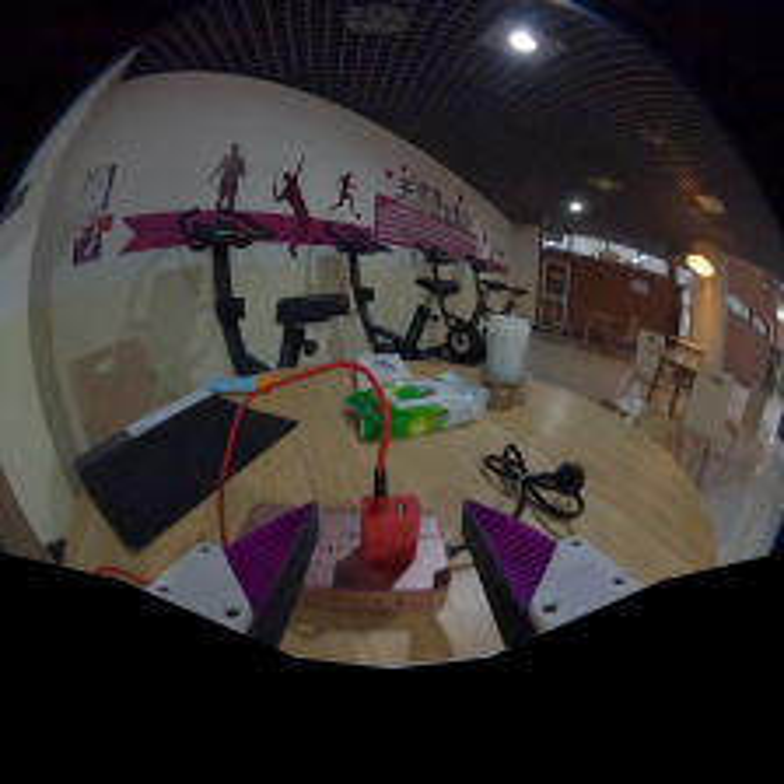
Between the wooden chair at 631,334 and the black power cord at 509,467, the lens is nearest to the black power cord.
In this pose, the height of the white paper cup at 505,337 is 14.6 centimetres.
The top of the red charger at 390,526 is 8.2 centimetres above the table.
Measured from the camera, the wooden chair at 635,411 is 129.6 centimetres away.
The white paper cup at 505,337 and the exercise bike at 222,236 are 131.4 centimetres apart.
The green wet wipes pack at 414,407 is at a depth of 42.9 centimetres.
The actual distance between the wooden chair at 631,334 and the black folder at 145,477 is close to 712.5 centimetres.
